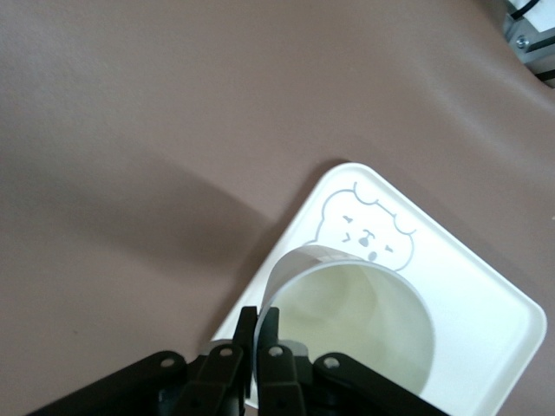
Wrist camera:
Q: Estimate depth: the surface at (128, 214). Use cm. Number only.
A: 24.9
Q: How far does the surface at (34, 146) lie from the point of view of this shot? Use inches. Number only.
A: 9.0
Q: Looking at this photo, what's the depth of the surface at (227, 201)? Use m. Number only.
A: 0.265
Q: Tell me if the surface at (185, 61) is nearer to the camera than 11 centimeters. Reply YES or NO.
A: NO
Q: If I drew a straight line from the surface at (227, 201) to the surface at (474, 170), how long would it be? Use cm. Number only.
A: 23.3
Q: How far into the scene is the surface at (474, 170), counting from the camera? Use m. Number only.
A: 0.316
